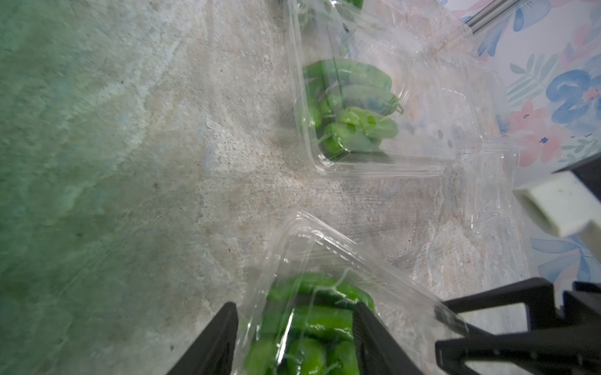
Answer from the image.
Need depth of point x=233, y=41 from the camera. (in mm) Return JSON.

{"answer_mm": 186}

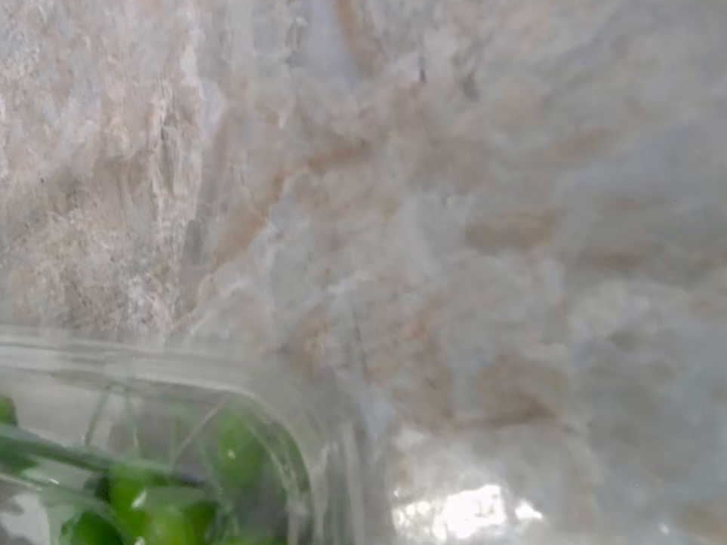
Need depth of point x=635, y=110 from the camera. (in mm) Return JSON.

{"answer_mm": 112}

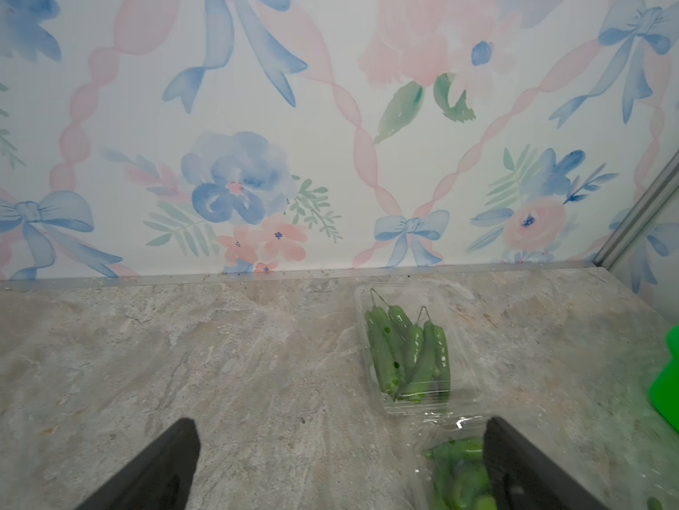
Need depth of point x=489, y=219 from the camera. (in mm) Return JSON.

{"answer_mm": 575}

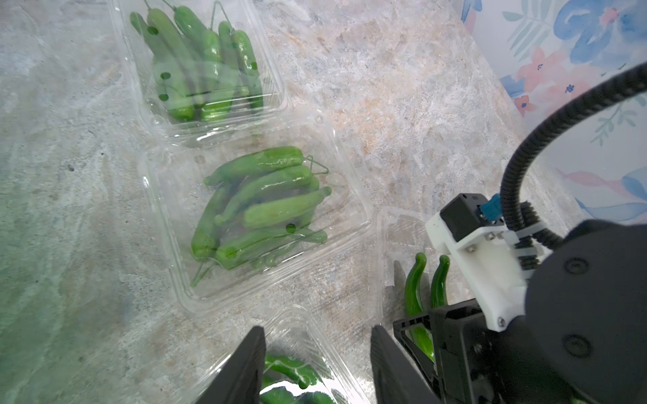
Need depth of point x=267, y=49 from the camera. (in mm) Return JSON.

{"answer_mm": 298}

